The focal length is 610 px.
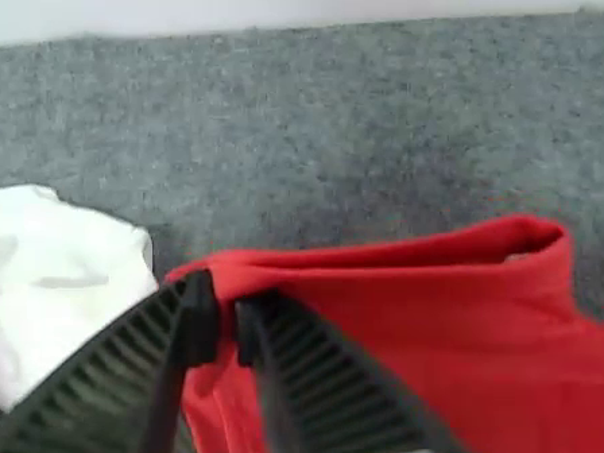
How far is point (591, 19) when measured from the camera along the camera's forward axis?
39.5 cm

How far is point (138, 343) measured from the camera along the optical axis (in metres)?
0.103

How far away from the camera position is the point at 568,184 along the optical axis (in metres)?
0.354

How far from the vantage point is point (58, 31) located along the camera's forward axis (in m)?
0.370

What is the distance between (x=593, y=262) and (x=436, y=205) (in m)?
0.085

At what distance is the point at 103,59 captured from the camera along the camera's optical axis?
0.371 m

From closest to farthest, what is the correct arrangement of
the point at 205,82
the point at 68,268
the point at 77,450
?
the point at 77,450
the point at 68,268
the point at 205,82

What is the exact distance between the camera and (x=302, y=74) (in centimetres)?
37.3

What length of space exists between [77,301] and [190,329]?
202mm

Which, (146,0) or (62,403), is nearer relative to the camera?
(62,403)

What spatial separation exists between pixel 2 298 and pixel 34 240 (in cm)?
3.5

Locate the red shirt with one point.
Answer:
(432, 312)

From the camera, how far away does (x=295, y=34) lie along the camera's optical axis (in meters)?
0.384

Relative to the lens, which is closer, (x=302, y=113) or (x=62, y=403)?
(x=62, y=403)

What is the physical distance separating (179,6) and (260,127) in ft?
0.297

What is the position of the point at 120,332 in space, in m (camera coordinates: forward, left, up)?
(0.106, 0.032, -0.019)

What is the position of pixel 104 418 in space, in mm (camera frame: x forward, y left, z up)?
(87, 28, -27)

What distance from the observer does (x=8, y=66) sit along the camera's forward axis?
0.366 meters
